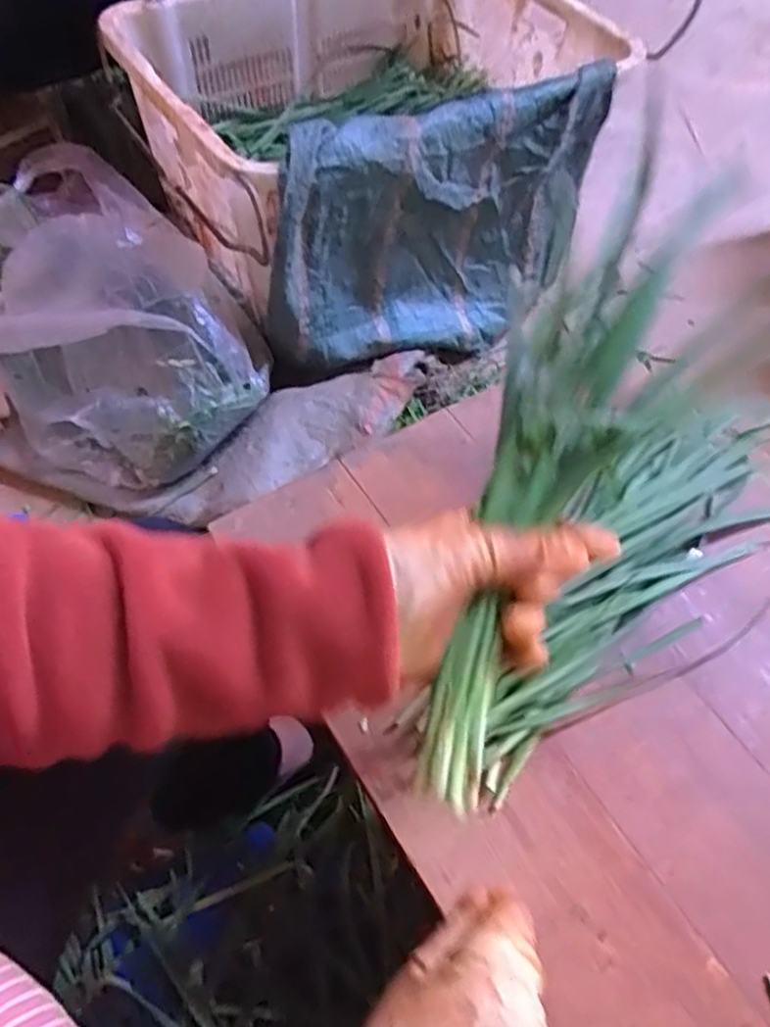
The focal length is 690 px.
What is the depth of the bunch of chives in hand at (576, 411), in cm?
34.6
